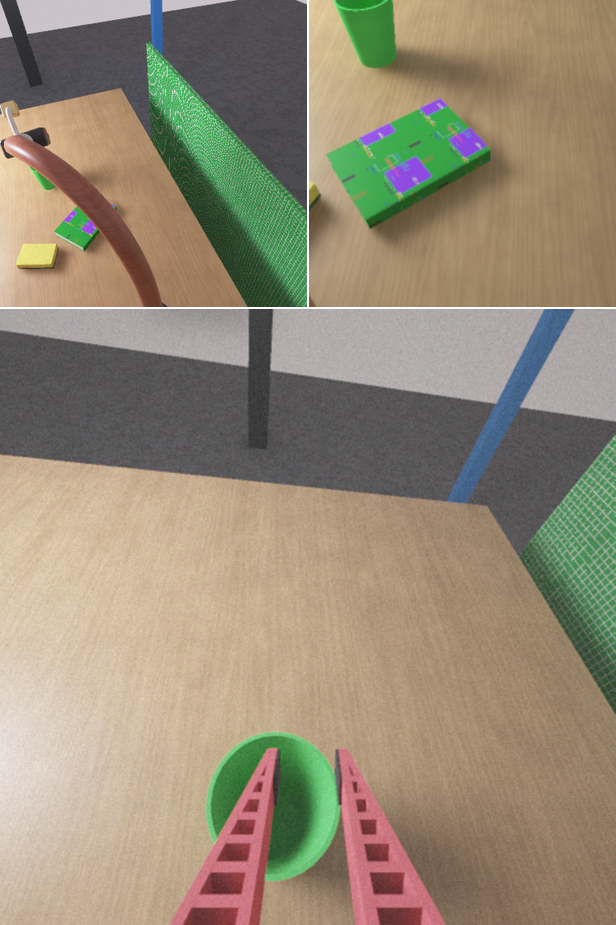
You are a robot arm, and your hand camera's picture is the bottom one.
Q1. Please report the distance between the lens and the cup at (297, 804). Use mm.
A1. 316 mm

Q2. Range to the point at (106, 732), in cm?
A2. 34.7 cm

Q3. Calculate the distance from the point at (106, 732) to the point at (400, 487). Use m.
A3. 2.568 m

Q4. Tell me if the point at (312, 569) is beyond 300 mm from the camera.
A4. Yep

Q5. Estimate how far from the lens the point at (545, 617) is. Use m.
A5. 0.540 m

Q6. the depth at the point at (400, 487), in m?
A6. 2.519 m

